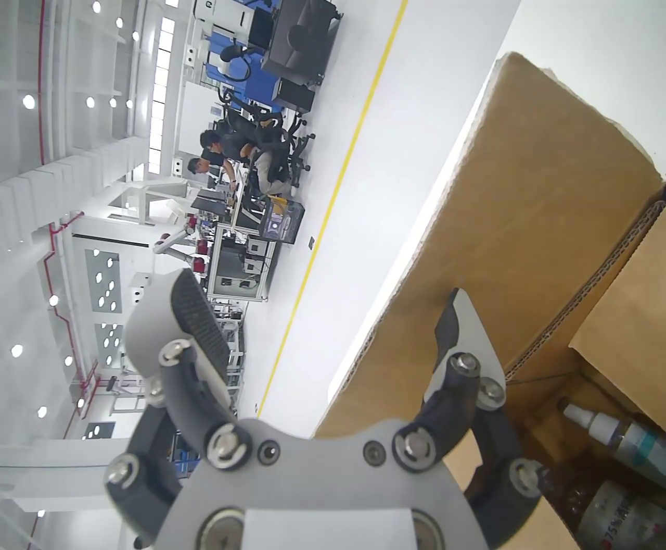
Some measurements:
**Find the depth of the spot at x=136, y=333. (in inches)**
3.2 in.

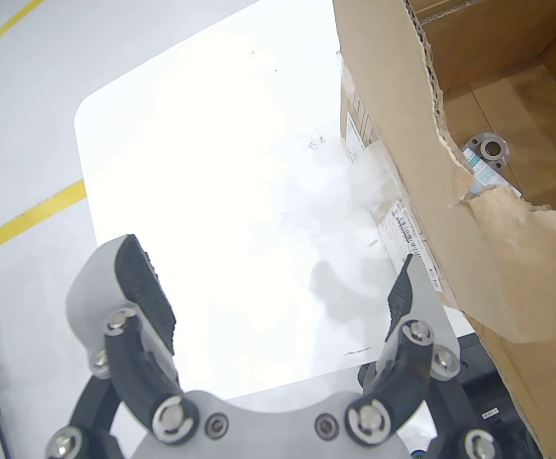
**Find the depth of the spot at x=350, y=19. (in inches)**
6.1 in.

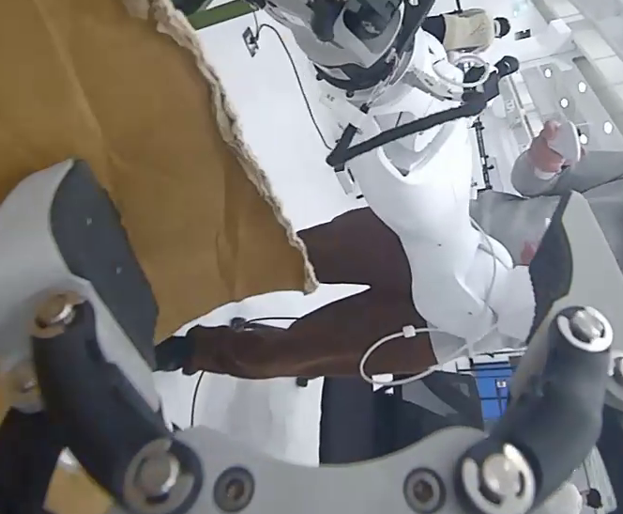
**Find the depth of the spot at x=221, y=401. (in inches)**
64.2 in.

